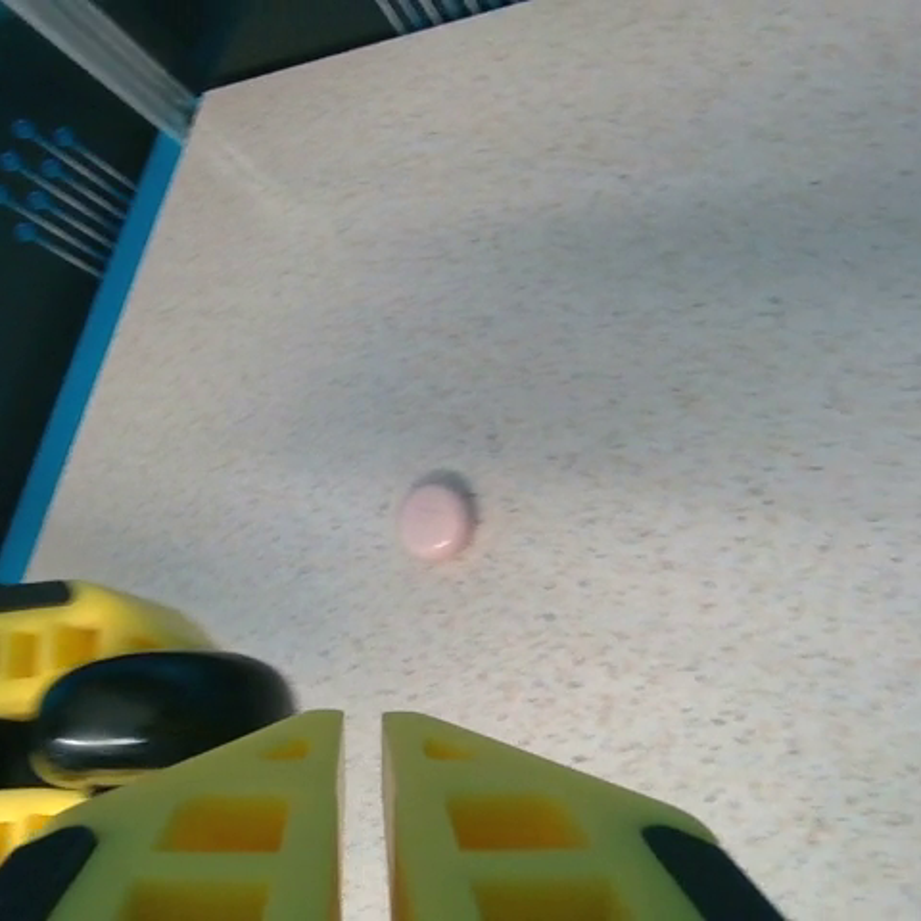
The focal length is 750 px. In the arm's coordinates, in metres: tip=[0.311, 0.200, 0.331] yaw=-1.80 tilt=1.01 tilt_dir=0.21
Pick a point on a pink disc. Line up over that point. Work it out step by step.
Pink disc: at (436, 513)
Going straight down, the gripper lands at: (766, 780)
Offset right in the image ≈ -0.149 m
Offset up in the image ≈ 0.153 m
Image right, in the arm's axes = (cos(yaw), sin(yaw)) = (cos(-1.80), sin(-1.80)) = (-0.227, -0.974)
Image up, in the arm's axes = (-sin(yaw), cos(yaw)) = (0.974, -0.227)
Move = offset right · image right + offset up · image up = -0.149 · (-0.227, -0.974) + 0.153 · (0.974, -0.227) = (0.183, 0.110) m
Goal = tip + move = (0.311, 0.200) + (0.183, 0.110) = (0.494, 0.310) m
Distance to move = √(0.183² + 0.110²) = 0.214 m
Already lined up (within 0.02 m)? 0.214 ≥ 0.02, so no
